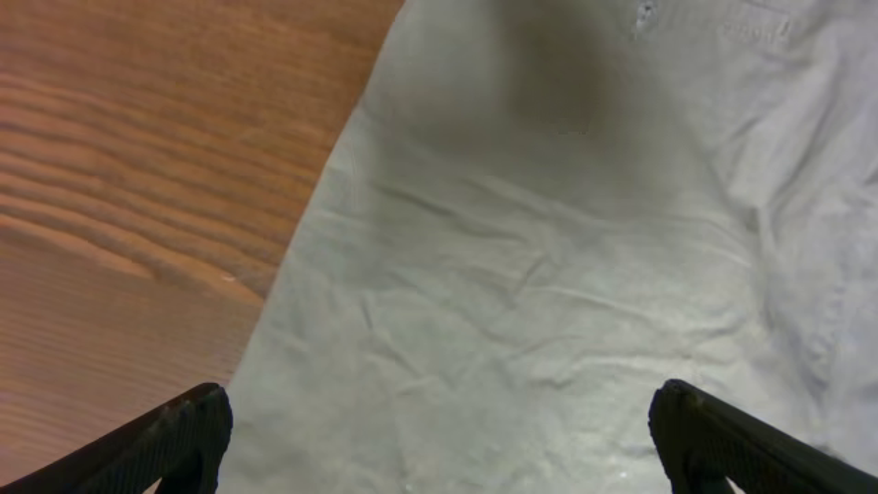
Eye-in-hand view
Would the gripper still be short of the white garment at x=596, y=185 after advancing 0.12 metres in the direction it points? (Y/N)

Y

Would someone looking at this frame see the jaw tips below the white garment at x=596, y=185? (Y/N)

Y.

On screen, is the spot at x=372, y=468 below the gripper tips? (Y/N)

Y.

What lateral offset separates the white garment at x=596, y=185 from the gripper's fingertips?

3.2 inches right or so.

